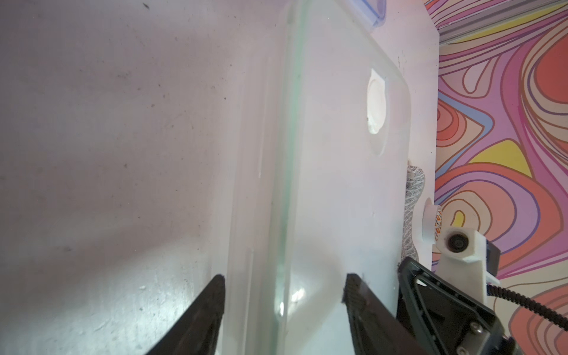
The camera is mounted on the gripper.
**Question:** At what distance from the camera does pixel (227,206) appear?
**Answer:** Around 13.6 cm

**Question:** Pixel (189,132) and pixel (227,206): distance?
**Answer:** Around 5.0 cm

**Question:** Compared to pixel (92,213), how much farther from the lens is pixel (481,29)?
**Answer:** Around 43.4 cm

**Question:** Is it more than 20 cm from the camera to pixel (502,51)? Yes or no?
**Answer:** Yes

